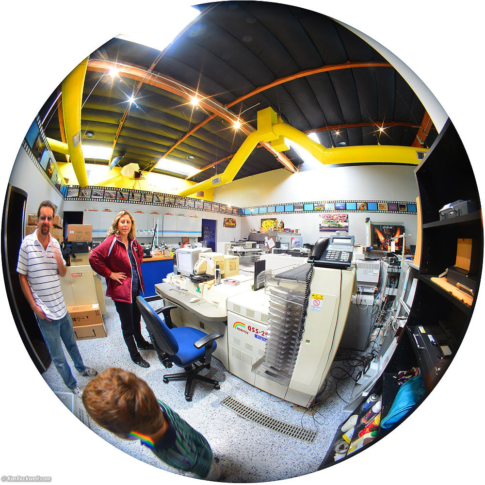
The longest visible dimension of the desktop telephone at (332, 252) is 250 millimetres.
